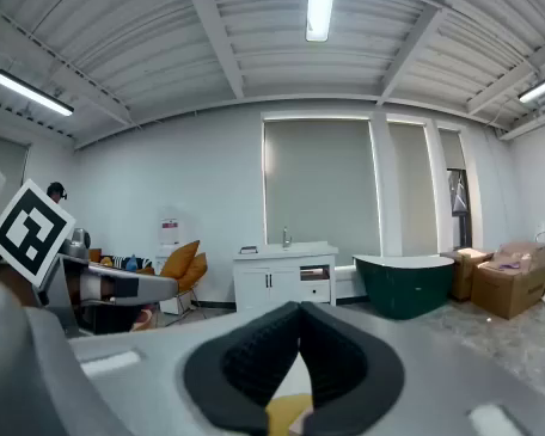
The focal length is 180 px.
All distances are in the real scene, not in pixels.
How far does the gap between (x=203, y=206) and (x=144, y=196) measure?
3.203 ft

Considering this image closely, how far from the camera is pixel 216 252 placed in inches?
86.97

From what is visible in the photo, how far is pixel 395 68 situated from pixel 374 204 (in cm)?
169.6

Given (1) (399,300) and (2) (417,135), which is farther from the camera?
(2) (417,135)

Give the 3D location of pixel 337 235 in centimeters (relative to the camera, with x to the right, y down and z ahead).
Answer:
(80.6, 22.8, 213.8)

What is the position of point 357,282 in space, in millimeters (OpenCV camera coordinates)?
(1018, 797, 1964)

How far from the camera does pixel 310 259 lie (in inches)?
63.62

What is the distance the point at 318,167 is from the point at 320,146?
11.81 inches

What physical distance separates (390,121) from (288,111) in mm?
1509

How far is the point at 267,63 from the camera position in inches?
64.76

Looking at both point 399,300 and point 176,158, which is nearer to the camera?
point 399,300

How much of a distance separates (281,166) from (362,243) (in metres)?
1.43

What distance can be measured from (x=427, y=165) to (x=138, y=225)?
14.115ft

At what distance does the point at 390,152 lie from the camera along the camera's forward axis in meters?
2.01

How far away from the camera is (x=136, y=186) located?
2.36 metres

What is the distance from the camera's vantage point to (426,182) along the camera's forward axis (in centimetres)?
202.8

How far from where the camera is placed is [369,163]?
2.12 m

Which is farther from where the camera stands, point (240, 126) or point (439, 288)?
point (240, 126)

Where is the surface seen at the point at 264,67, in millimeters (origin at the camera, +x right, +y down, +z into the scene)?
(-143, -1690, 1693)

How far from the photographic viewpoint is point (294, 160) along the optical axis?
2215mm

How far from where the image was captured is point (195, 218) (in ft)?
7.36
